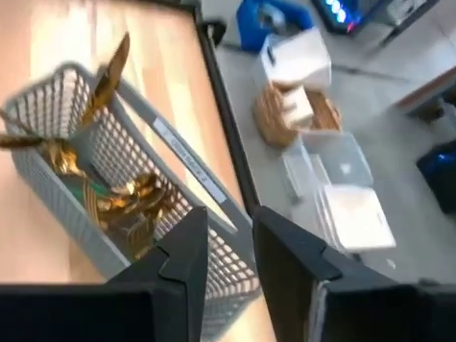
how far is the pale strip at pixel (180, 153) off the gripper centerline, left or right?
My estimate is 0.030m left.
For this image, determine the depth of the pale strip at pixel (180, 153).
I'd say 0.292m.
